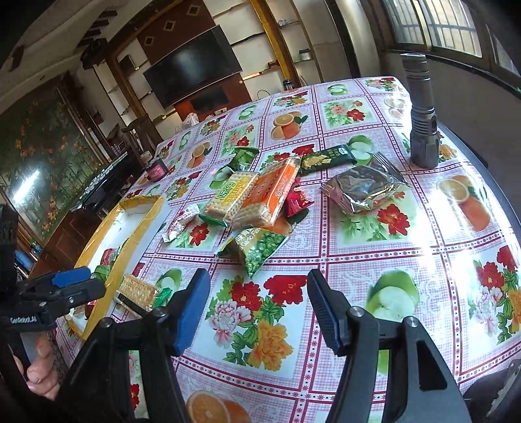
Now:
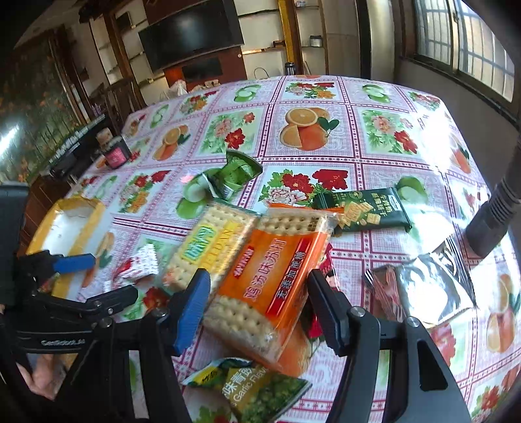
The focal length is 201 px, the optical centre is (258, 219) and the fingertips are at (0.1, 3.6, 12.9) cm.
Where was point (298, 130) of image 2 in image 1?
[282, 129]
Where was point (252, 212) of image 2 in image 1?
[256, 172]
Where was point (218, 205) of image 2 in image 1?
[237, 173]
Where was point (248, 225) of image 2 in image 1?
[254, 177]
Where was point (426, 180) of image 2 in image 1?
[371, 134]
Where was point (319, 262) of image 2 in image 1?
[292, 179]
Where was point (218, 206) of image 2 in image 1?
[237, 173]
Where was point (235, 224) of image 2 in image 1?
[246, 178]
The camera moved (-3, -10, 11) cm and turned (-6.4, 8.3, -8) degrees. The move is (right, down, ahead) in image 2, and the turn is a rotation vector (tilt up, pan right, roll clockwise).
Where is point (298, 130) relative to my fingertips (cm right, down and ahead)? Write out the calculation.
Same point in image 1: (282, 129)
Lens distortion: small
Without the rotation = (282, 129) rotated by (6.4, -8.3, 8) degrees = (268, 104)
Disparity in x = 268 - 298 = -30 px
Pixels from centre = 268 - 258 = 10 px
Depth = (focal length * move right - pixels from centre * move ahead) / disparity = (201 * (-3) - 10 * 11) / (-30) = (-603 - 110) / (-30) = -713 / (-30) = 23.8 cm
Right of the camera ~ 5.2 cm
Down from the camera ~ -11.5 cm
Offset = (right, down, depth) - fingertips = (5.2, -11.5, 23.8) - (0.1, 3.6, 12.9) = (5.1, -15.1, 10.9) cm
Would the fingertips close on that exact spot? no
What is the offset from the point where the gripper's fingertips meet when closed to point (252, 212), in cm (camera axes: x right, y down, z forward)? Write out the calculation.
Same point in image 1: (256, 172)
Lens distortion: small
Without the rotation = (256, 172) rotated by (6.4, -8.3, 8) degrees = (235, 145)
Disparity in y = 145 - 212 = -67 px
Pixels from centre = 145 - 219 = -74 px
Depth = (focal length * move down - pixels from centre * move ahead) / disparity = (201 * (-10) - (-74) * 11) / (-67) = (-2010 - (-814)) / (-67) = -1196 / (-67) = 17.9 cm
Right of the camera = (x - centre x) * depth / focal length = (252 - 258) * 17.9 / 201 = -0.5 cm
Down from the camera = (y - centre y) * depth / focal length = (212 - 219) * 17.9 / 201 = -0.6 cm
Offset = (right, down, depth) - fingertips = (-0.5, -0.6, 17.9) - (0.1, 3.6, 12.9) = (-0.6, -4.2, 5.0) cm
Would the fingertips close on that exact spot? no
